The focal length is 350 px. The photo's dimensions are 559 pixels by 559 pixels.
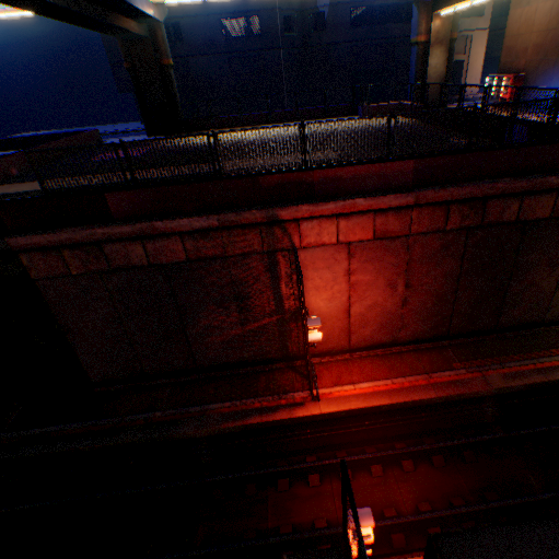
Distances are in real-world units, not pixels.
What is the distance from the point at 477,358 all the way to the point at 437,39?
26.1 m

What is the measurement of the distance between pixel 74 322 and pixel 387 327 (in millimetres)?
11212

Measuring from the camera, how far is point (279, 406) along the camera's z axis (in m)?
11.9

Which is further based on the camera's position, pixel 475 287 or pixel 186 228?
pixel 475 287

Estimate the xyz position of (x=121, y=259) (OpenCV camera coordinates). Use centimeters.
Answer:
(-486, -55, 1134)

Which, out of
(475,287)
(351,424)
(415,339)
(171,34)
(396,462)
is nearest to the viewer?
(396,462)

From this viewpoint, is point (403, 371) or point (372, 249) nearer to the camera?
point (372, 249)

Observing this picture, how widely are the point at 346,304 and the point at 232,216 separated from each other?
16.8 feet

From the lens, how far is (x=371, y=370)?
12874 mm

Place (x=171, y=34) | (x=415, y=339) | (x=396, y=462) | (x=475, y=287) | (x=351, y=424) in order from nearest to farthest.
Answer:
(x=396, y=462), (x=351, y=424), (x=475, y=287), (x=415, y=339), (x=171, y=34)

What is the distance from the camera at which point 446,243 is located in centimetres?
1165

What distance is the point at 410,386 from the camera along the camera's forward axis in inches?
469

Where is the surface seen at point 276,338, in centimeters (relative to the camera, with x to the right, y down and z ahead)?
(-9, 230, 1319)

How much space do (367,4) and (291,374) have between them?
38308 millimetres

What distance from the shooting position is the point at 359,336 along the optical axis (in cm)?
1335

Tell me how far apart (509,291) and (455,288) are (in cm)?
224

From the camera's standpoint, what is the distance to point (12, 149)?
3045 centimetres

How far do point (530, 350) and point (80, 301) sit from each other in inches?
642

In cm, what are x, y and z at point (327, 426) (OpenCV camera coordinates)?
(169, 512, 1170)

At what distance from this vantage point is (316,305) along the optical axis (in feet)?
41.2

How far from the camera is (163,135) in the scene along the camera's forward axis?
97.5 feet

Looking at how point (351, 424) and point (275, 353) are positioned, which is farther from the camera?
point (275, 353)

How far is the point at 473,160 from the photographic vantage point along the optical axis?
10555 mm
